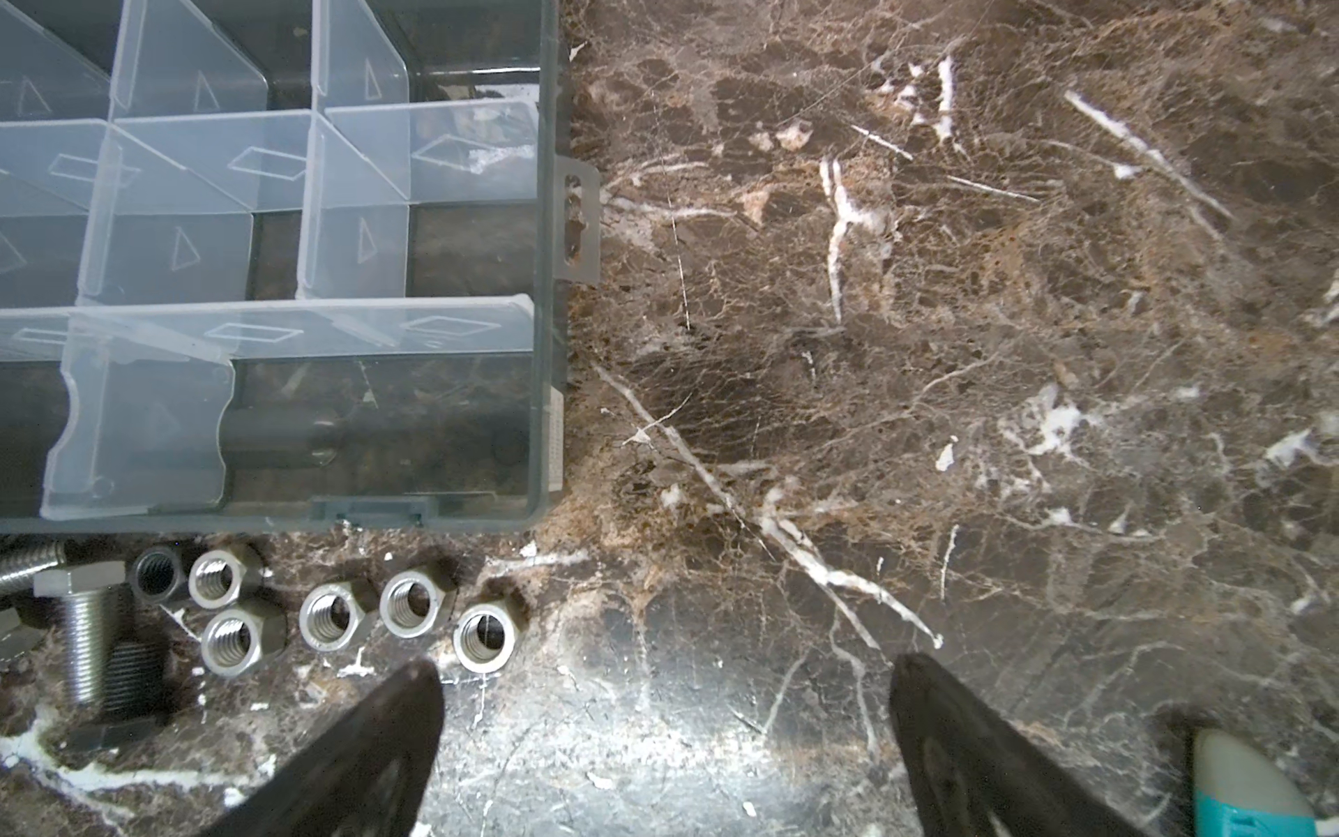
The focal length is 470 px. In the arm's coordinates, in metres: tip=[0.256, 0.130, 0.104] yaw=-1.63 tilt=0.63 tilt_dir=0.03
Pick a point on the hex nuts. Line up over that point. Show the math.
Hex nuts: at (486, 639)
Spot straight below the gripper: (679, 591)
Gap right in the image ≈ -0.077 m
Gap up in the image ≈ -0.018 m
Image right, in the arm's axes = (cos(yaw), sin(yaw)) = (cos(-1.63), sin(-1.63)) = (-0.059, -0.998)
Image up, in the arm's axes = (-sin(yaw), cos(yaw)) = (0.998, -0.059)
Move = gap right × image right + gap up × image up = -0.077 × (-0.059, -0.998) + (-0.018) × (0.998, -0.059) = (-0.013, 0.078) m
Target = tip + move = (0.256, 0.130) + (-0.013, 0.078) = (0.243, 0.208) m
Length of the move = √((-0.013)² + 0.078²) = 0.079 m
Lined up already (within 0.02 m)? 0.079 ≥ 0.02, so no
